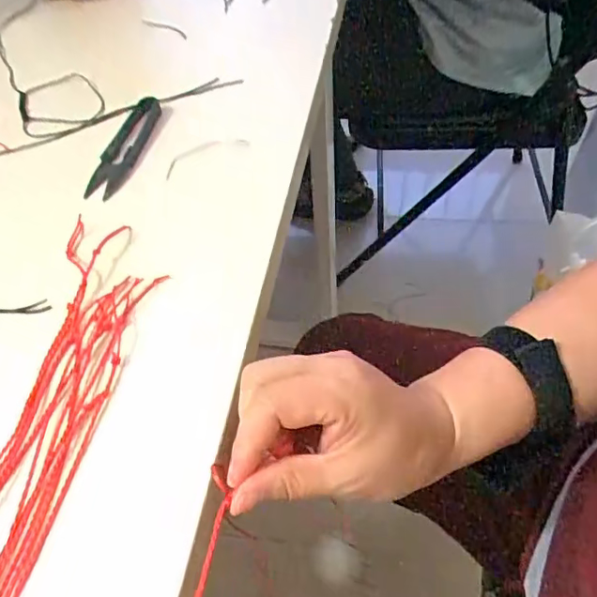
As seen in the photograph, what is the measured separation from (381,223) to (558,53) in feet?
2.170

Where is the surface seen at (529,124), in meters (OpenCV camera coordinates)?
(0.396, -0.298, 0.938)

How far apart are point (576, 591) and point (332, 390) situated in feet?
0.660

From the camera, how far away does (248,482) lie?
0.798 ft

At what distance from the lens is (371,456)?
25.1cm

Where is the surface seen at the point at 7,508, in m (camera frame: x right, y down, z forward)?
(-0.131, 0.095, 0.247)

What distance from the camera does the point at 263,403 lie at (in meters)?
0.243

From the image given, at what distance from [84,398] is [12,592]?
0.289 ft

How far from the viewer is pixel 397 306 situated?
123.2cm

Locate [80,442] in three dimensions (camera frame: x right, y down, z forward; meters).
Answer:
(-0.105, 0.069, 0.264)

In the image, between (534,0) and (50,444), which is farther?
(534,0)

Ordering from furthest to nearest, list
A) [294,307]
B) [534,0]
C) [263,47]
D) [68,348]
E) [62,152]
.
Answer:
[294,307], [534,0], [263,47], [62,152], [68,348]

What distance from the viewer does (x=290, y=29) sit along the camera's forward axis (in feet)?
1.836

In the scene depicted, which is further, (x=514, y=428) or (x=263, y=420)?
(x=514, y=428)

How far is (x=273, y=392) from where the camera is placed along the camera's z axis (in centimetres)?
24.5

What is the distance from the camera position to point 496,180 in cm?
136.2

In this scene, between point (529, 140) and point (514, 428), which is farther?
point (529, 140)

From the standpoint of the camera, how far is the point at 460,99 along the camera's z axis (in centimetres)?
86.9

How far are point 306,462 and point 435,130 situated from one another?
2.595 ft

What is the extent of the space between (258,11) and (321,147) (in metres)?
0.345

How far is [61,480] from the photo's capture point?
25.5cm

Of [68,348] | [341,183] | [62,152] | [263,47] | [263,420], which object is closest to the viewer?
[263,420]

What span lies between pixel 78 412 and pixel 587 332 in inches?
11.09
